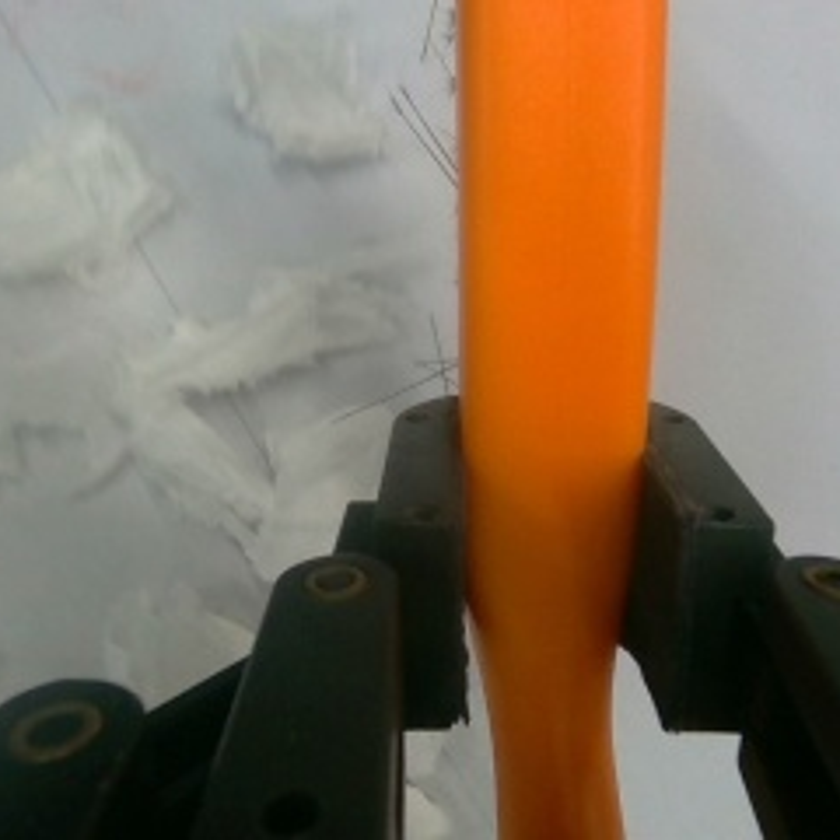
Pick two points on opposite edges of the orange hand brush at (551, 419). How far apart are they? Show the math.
True size ≈ 2.1 cm
Endpoints: (463, 419), (645, 419)
Size in the image = 645 − 463 = 182 px
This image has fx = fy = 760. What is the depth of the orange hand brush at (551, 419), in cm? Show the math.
Distance from the camera = focal length × true size / size in the image = 760 × 2.1 / 182 = 8.8 cm
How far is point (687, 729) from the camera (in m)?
0.080
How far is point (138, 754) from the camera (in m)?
0.057
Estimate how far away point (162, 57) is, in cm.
22.7
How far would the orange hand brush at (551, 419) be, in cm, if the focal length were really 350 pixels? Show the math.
Distance from the camera = focal length × true size / size in the image = 350 × 2.1 / 182 = 4.0 cm
